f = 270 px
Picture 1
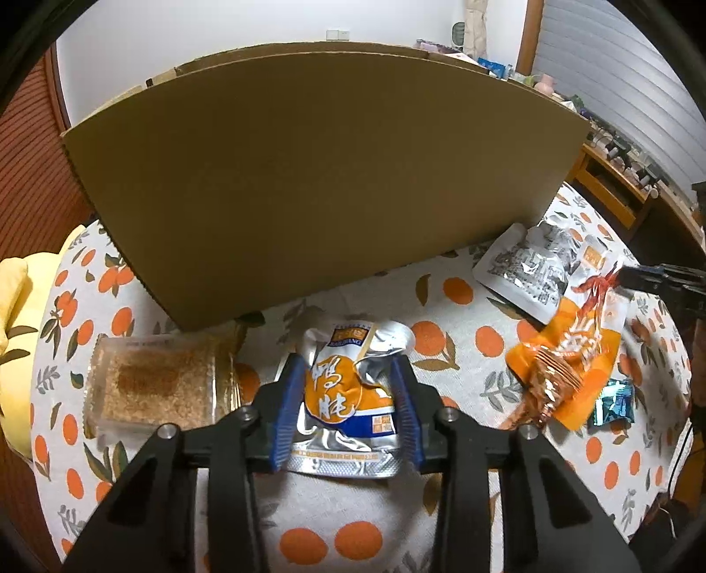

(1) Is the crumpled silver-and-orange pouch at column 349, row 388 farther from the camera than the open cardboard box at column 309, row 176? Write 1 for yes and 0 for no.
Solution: 1
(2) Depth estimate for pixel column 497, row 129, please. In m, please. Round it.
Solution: 0.10
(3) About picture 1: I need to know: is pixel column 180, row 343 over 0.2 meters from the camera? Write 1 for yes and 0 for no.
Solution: 0
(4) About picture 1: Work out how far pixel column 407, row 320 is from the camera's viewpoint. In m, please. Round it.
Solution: 0.15
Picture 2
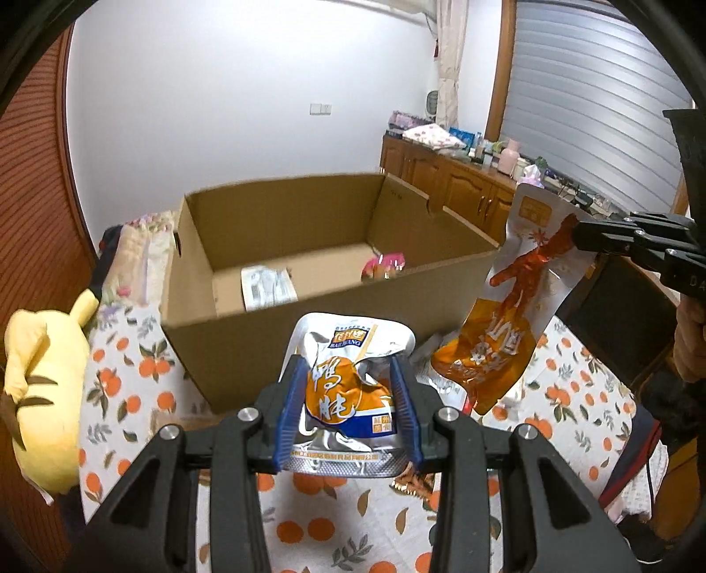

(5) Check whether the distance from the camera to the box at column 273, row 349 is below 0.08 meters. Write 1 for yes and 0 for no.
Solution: 0
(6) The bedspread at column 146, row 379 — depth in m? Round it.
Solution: 0.22
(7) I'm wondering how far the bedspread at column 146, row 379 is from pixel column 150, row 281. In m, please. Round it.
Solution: 0.64
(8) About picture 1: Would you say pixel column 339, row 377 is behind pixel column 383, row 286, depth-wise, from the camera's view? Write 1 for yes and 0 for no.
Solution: 0
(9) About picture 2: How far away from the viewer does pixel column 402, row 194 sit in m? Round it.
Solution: 0.37
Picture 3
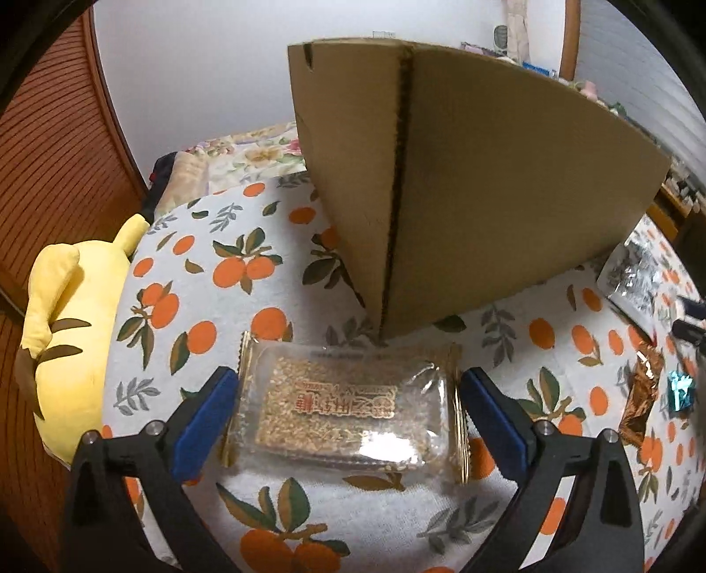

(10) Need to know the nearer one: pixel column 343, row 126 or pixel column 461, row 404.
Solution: pixel column 343, row 126
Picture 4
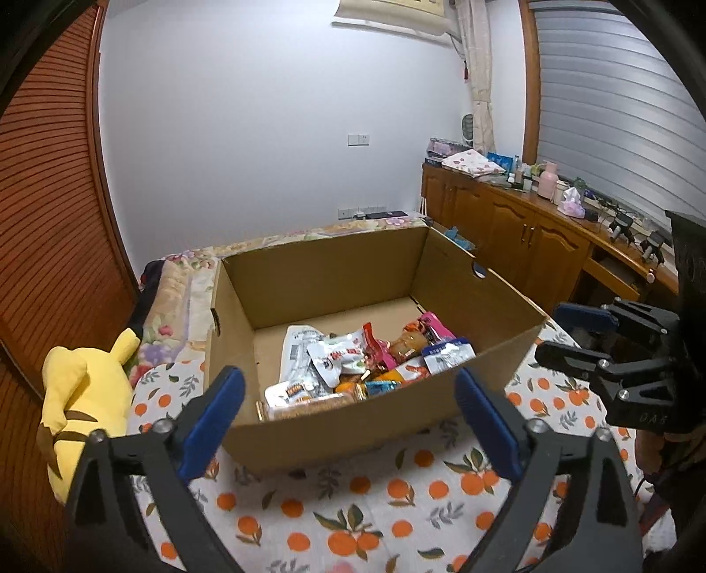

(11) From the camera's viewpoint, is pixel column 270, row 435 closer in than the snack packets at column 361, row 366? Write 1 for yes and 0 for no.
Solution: 1
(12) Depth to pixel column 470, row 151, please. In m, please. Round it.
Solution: 1.70
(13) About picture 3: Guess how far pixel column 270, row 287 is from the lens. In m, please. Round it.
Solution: 0.16
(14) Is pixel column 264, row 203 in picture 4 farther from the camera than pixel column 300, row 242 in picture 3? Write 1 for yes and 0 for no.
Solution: 1
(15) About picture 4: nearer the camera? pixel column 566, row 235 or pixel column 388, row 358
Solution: pixel column 388, row 358
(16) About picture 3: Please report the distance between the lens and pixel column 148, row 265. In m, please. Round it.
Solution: 0.17
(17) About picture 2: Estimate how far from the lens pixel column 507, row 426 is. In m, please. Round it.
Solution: 0.22
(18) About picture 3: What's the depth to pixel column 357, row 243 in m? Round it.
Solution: 0.12
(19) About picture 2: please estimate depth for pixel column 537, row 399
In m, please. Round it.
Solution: 0.25
